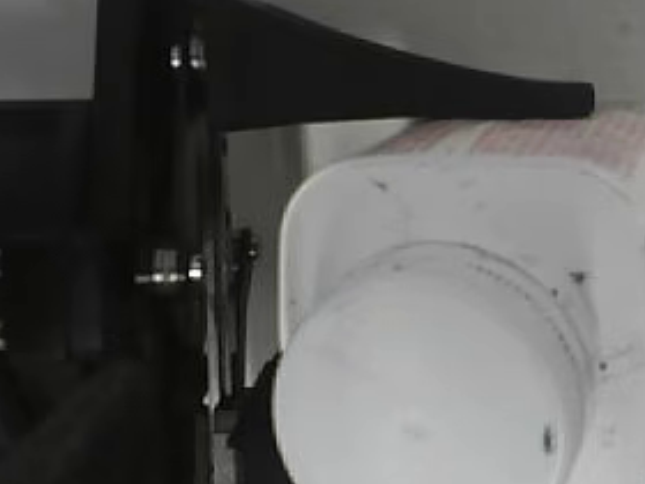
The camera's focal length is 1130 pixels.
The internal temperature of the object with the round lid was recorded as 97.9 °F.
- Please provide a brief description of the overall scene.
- A black gripper with shiny metal fasteners occupies the left side of the view, and its long, tapered finger extends across the top of a pale container. The container has rounded corners, a large round white lid, scattered dark marks and faint reddish printing along its upper side. The background is a plain gray surface.
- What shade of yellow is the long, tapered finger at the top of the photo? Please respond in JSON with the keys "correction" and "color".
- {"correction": "The long, tapered finger is not yellow.", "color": "black"}
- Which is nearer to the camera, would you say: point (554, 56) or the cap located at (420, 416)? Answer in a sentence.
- Looking at point (554, 56) and the cap located at (420, 416), the camera sits closer to the cap located at (420, 416).
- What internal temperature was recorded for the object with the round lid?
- The recorded internal temperature was 97.9 °F.
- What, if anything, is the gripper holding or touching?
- A white container with a round lid
